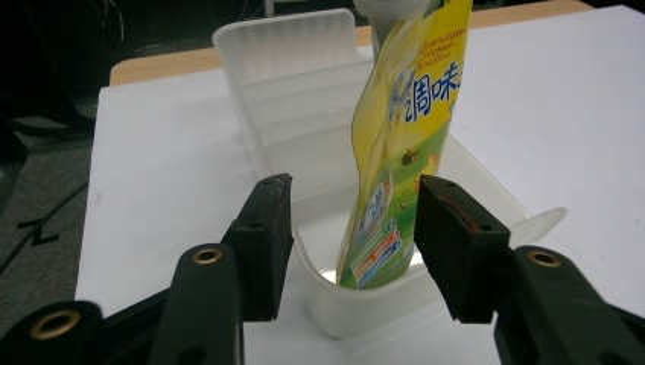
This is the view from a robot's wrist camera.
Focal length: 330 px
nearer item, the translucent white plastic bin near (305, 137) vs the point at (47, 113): translucent white plastic bin near (305, 137)
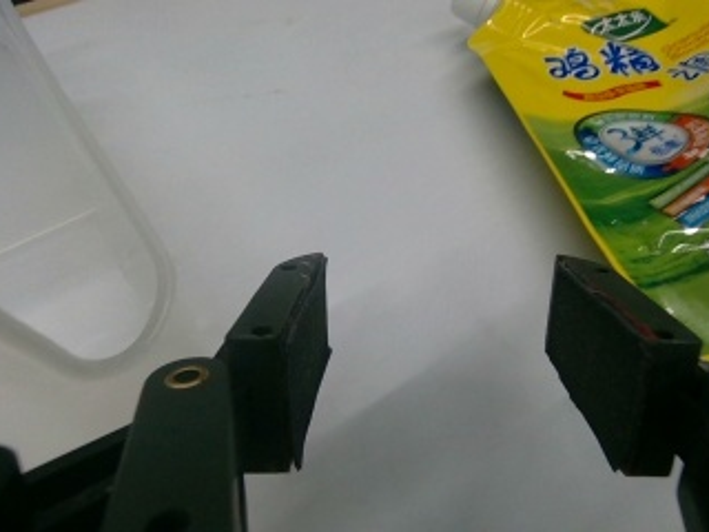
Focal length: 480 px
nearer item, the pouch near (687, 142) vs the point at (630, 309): point at (630, 309)
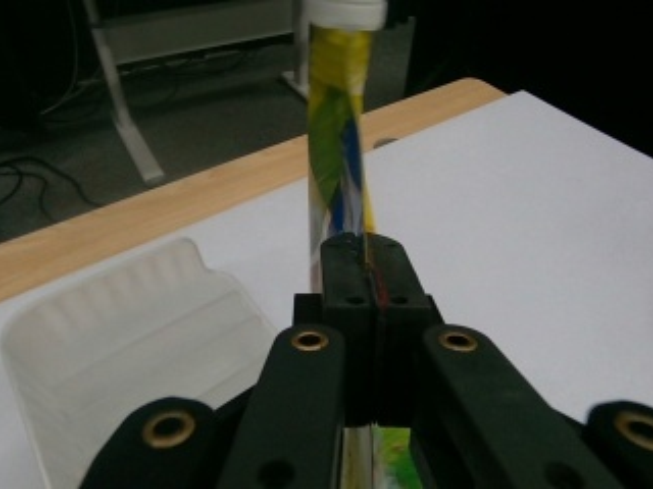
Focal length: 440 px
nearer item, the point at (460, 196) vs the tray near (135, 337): tray near (135, 337)
